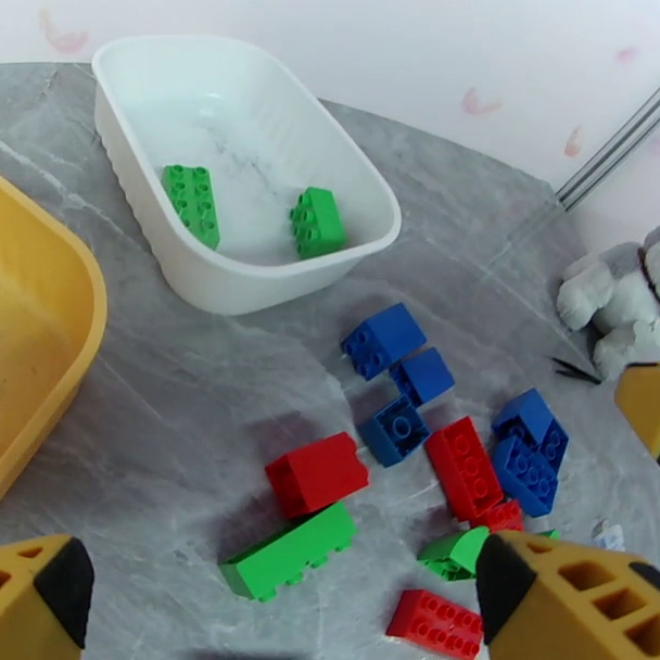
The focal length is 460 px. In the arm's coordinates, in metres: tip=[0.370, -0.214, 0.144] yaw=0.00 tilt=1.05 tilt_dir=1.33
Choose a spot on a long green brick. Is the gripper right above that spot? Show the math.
Long green brick: at (290, 550)
Where the gripper would land: (182, 568)
Offset right in the picture ≈ 0.044 m
Offset up in the picture ≈ 0.011 m
Picture right, in the arm's axes = (cos(yaw), sin(yaw)) = (cos(0.00), sin(0.00)) = (1.000, 0.000)
Picture up, in the arm's axes = (-sin(yaw), cos(yaw)) = (0.000, 1.000)
Move = offset right * picture right + offset up * picture up = 0.044 * (1.000, 0.000) + 0.011 * (0.000, 1.000) = (0.044, 0.011) m
Target = tip + move = (0.370, -0.214) + (0.044, 0.011) = (0.414, -0.203) m
Length of the move = sqrt(0.044^2 + 0.011^2) = 0.045 m
Lined up (within 0.02 m)? 0.045 >= 0.02, so no
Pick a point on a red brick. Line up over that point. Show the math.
Red brick: at (317, 474)
Where the gripper would land: (182, 568)
Offset right in the picture ≈ 0.059 m
Offset up in the picture ≈ 0.050 m
Picture right, in the arm's axes = (cos(yaw), sin(yaw)) = (cos(0.00), sin(0.00)) = (1.000, 0.000)
Picture up, in the arm's axes = (-sin(yaw), cos(yaw)) = (0.000, 1.000)
Move = offset right * picture right + offset up * picture up = 0.059 * (1.000, 0.000) + 0.050 * (0.000, 1.000) = (0.059, 0.050) m
Target = tip + move = (0.370, -0.214) + (0.059, 0.050) = (0.429, -0.164) m
Length of the move = sqrt(0.059^2 + 0.050^2) = 0.077 m
Lined up before the move (within 0.02 m)? 0.077 >= 0.02, so no
